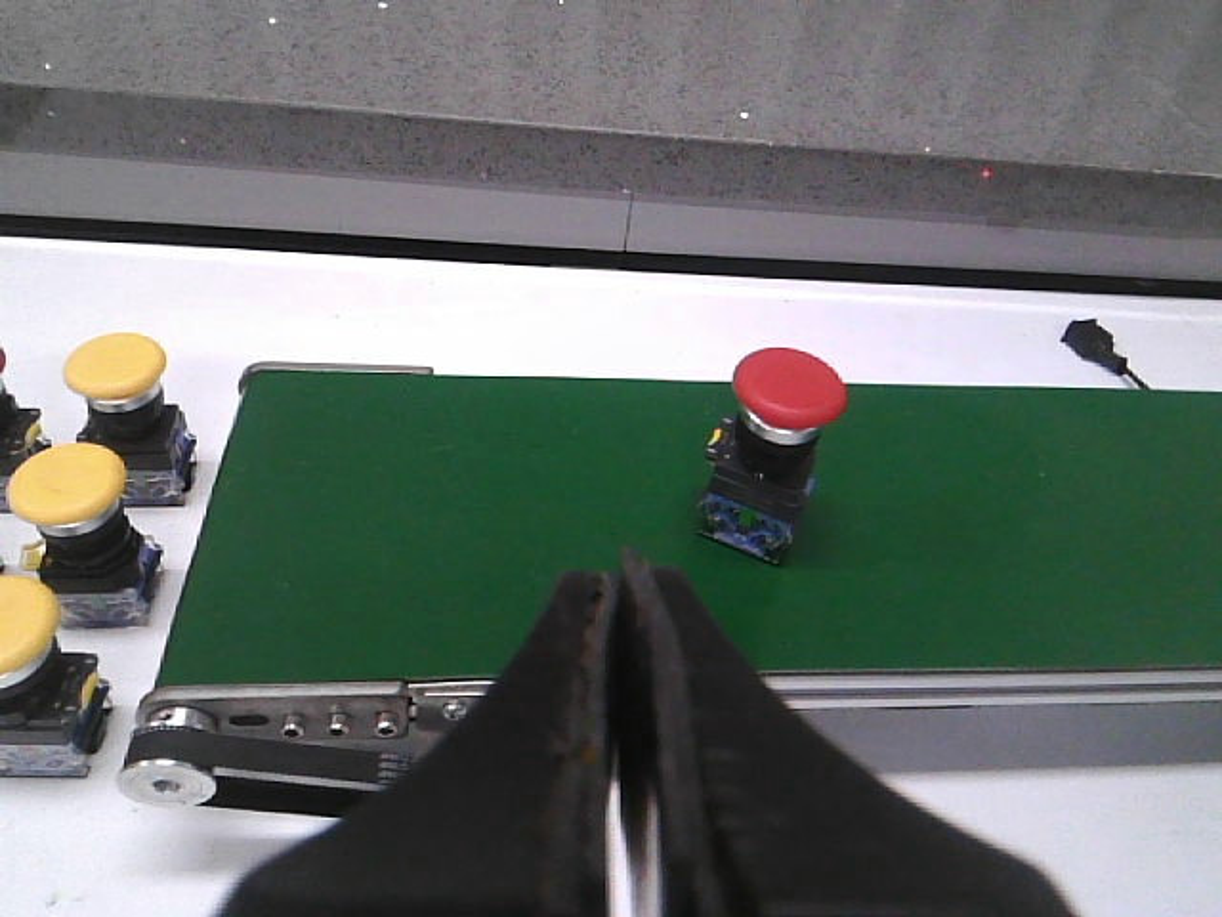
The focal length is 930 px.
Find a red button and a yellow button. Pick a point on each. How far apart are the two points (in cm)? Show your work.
Red button: at (787, 386), depth ~ 31.8 cm
Yellow button: at (111, 367), depth ~ 38.2 cm
Difference across the image ~ 26.2 cm
Depth difference = 38.2 - 31.8 = 6.4 cm
Straight-line distance = sqrt(difference across the image**2 + depth difference**2) = sqrt(26.2**2 + 6.4**2) = 27.0 cm
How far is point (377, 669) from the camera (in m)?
0.301
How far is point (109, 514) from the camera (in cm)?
34.7
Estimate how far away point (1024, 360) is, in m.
0.573
